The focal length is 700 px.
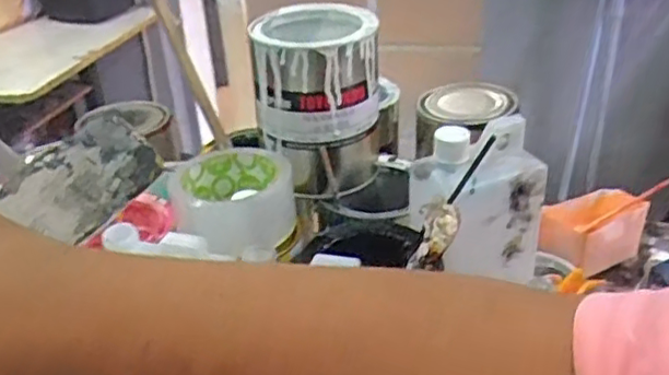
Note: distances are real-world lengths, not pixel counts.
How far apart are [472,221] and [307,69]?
17.4cm

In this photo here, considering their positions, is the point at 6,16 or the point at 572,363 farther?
the point at 6,16

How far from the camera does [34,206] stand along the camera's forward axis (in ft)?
0.898

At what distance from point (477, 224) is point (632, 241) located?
309mm

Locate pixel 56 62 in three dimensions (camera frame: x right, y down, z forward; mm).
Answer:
(-668, -299, 1669)

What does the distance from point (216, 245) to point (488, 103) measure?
14.40 inches

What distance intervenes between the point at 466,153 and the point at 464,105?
23.5cm

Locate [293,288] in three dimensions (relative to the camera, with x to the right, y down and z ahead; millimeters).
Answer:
(-15, 36, 249)

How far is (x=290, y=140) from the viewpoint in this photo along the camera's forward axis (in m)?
0.586

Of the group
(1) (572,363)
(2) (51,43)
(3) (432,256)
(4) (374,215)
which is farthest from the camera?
(2) (51,43)

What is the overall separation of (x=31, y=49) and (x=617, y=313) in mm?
1687

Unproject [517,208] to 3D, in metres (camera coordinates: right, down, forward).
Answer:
(0.145, 0.017, 0.557)

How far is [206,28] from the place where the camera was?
221.4cm

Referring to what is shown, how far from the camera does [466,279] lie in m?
0.295

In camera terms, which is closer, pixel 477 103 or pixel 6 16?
pixel 477 103

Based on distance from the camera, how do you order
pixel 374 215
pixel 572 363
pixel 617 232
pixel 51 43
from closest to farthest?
pixel 572 363
pixel 374 215
pixel 617 232
pixel 51 43

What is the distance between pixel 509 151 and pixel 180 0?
68.80 inches

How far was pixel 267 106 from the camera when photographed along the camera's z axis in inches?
22.89

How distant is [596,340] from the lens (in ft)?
0.927

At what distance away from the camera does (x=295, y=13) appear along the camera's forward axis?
61.9 centimetres

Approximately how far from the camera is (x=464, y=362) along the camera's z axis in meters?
0.273

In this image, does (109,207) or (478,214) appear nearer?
(109,207)

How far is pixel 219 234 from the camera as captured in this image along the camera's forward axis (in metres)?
0.532
